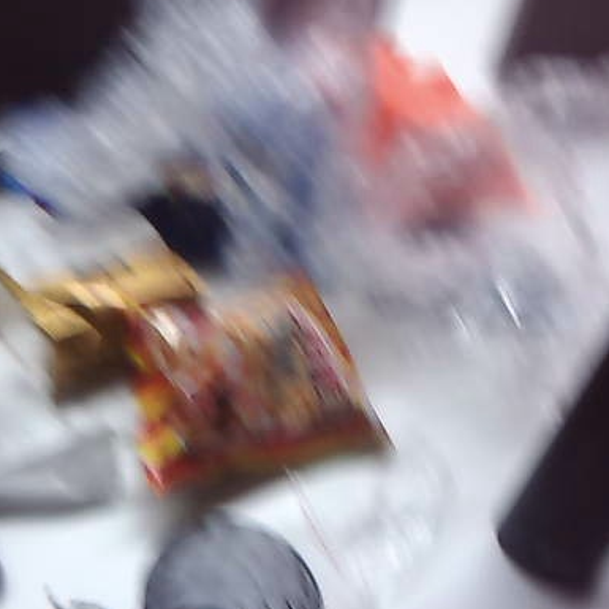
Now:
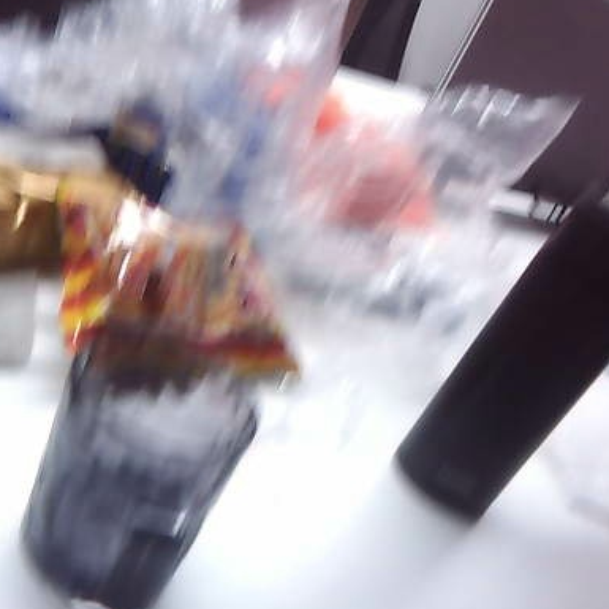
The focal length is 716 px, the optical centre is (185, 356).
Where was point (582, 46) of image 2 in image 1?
out of view
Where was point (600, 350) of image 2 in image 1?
out of view
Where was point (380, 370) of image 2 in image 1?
[474, 404]
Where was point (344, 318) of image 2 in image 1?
[431, 343]
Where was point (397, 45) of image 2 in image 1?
out of view
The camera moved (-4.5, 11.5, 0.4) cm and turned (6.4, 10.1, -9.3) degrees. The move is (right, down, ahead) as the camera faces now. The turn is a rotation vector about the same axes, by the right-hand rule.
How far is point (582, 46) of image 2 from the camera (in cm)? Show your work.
Match in image 1: out of view, so can't triangulate
Depth ≈ 102.1 cm
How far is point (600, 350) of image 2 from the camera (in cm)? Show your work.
Match in image 1: out of view, so can't triangulate
Depth ≈ 37.3 cm
